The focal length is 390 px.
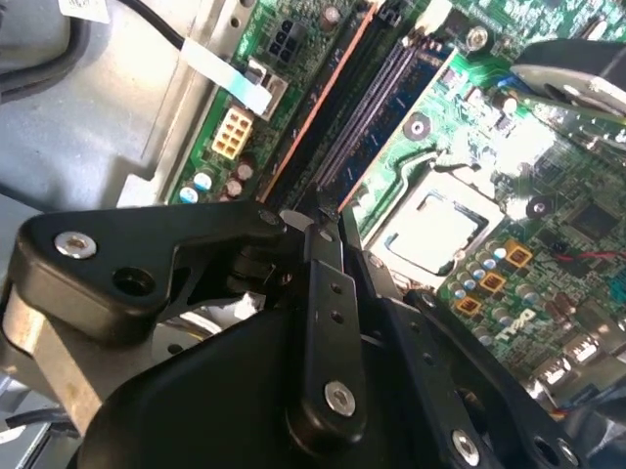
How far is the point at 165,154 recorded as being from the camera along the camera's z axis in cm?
18.4

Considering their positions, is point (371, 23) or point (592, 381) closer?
point (371, 23)

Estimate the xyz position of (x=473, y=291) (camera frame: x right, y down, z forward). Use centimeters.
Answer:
(8.7, 3.1, 20.7)

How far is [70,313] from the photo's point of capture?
2.54 inches

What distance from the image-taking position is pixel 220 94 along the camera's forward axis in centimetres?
15.9

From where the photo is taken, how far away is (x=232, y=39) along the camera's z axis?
0.158 meters

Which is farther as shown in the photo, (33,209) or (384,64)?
(33,209)

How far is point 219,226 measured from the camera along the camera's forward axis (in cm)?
9.7

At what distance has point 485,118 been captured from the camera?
165 millimetres

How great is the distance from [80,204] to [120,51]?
82 mm

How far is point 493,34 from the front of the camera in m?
0.150

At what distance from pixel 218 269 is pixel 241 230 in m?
0.012

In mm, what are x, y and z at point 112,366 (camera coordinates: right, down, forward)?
(-33, 22, 64)

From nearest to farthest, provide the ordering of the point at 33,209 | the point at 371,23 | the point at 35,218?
1. the point at 35,218
2. the point at 371,23
3. the point at 33,209

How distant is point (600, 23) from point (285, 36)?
0.121 m

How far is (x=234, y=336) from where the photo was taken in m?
0.075

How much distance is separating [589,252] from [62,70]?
265mm

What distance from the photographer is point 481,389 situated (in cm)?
9.1

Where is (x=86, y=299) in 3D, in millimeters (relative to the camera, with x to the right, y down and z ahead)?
(-37, 11, 63)

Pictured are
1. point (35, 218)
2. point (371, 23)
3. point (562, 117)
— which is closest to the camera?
point (35, 218)

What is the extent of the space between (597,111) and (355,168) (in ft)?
0.273

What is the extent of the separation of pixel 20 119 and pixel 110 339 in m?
0.169
